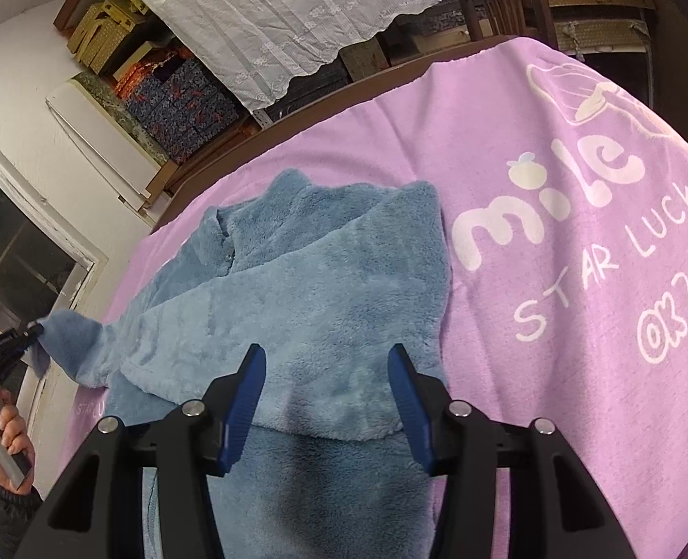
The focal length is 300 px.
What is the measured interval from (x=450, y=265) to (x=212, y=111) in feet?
4.57

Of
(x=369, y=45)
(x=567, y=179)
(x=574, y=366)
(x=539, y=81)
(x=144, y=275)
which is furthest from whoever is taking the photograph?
(x=369, y=45)

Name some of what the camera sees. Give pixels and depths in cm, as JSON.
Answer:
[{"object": "pink blanket", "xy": [548, 299], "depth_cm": 13.2}, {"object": "fluffy blue garment", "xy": [311, 299], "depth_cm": 18.7}]

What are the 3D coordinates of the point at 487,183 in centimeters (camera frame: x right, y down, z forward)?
(11.0, -7.2, 19.9)

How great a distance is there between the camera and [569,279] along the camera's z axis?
128 millimetres

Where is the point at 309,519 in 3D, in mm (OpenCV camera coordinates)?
(-15, 119, 111)

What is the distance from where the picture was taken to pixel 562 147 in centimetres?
17.5

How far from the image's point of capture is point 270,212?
0.892 ft

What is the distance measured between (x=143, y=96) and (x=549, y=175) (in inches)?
64.66

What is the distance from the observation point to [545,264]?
0.469ft

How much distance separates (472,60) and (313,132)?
11.05 inches

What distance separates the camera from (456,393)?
0.429ft

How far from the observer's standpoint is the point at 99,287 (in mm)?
965

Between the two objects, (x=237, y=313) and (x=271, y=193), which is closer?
(x=237, y=313)

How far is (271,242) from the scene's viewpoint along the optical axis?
256 mm

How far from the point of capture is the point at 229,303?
0.729ft

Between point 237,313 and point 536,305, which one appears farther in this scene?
point 237,313

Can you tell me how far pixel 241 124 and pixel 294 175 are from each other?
3.499 feet
